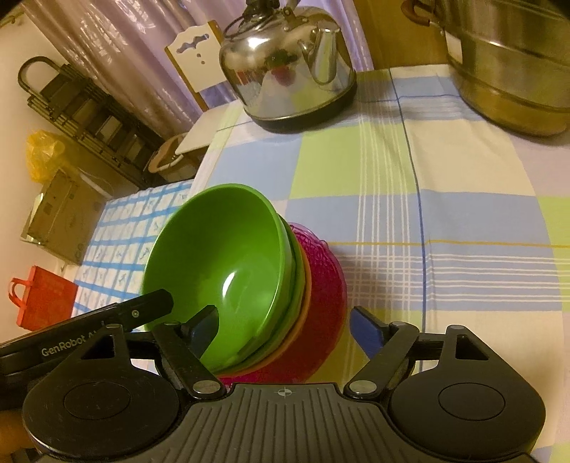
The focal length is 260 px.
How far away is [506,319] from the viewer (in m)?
0.18

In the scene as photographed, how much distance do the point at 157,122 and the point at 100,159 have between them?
0.55 meters

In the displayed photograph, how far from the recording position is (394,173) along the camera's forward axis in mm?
308

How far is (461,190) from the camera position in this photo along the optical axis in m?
0.26

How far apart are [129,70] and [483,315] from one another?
2.09 metres

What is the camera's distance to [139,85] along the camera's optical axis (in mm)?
1453

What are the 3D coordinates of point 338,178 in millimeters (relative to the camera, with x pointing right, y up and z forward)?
(76, 88, 341)

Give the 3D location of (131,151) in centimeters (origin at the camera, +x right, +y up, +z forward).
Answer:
(-119.4, 74.8, 180.1)

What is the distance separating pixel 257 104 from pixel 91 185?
5.389 ft

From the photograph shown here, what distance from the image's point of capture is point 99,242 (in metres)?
1.17

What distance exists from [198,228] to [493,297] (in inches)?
11.55

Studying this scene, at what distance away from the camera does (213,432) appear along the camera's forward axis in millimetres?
42

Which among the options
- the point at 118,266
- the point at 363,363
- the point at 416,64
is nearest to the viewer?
the point at 363,363

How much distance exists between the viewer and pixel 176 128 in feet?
5.94

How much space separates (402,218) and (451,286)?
9.6 cm

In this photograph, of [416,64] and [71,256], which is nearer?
[416,64]

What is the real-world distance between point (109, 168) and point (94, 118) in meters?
0.46

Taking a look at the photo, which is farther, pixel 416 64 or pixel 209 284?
pixel 416 64

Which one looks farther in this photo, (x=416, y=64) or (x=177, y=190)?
(x=177, y=190)

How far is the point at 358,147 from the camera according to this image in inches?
13.96

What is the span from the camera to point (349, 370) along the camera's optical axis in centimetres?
22.6

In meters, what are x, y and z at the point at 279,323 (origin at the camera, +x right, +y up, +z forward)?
(-0.001, -0.050, 0.168)

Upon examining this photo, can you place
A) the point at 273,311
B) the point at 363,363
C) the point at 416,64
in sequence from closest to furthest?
the point at 273,311 → the point at 363,363 → the point at 416,64
